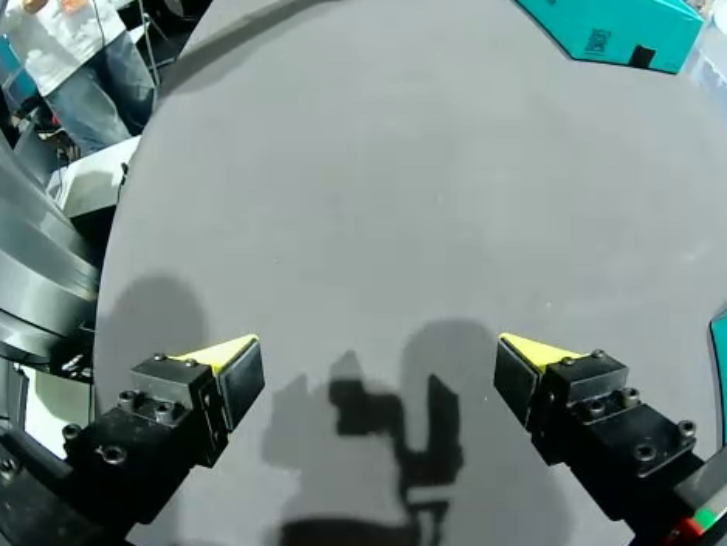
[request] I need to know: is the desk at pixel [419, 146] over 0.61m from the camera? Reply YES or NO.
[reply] NO
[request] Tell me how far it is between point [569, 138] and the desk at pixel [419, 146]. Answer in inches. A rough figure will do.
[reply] 7
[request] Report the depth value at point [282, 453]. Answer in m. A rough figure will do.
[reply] 0.21
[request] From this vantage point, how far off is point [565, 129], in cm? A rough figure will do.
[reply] 29
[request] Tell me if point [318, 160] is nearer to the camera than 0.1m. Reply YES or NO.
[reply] NO
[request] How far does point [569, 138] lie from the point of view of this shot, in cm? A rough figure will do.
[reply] 28
